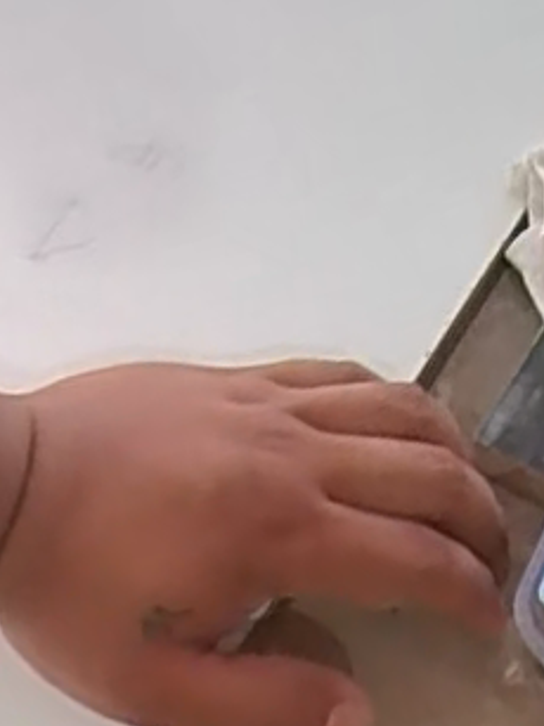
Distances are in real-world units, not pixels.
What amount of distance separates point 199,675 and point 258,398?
0.08 metres

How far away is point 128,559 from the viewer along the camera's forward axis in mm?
333

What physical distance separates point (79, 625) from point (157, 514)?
3.3cm

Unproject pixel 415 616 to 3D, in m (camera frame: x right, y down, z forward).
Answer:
(0.042, 0.075, 0.390)

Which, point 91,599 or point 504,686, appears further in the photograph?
point 504,686

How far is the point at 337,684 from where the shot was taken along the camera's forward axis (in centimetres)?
34.8

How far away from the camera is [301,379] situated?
1.242 ft

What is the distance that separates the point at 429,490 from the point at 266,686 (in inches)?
2.63

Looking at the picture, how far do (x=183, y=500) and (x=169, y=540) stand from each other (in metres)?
0.01

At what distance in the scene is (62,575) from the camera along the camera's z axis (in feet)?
1.09

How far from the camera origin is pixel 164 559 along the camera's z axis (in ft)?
1.09

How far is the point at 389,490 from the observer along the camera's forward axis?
352mm

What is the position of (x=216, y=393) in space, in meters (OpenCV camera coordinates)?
(-0.015, 0.009, 0.370)

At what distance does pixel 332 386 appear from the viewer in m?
0.37

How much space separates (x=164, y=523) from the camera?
33.6 centimetres

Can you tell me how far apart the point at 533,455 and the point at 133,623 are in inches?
5.29

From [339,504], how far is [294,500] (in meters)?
0.01

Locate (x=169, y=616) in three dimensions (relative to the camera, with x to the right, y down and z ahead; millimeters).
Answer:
(-25, 62, 331)

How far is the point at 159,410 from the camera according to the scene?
0.36 m
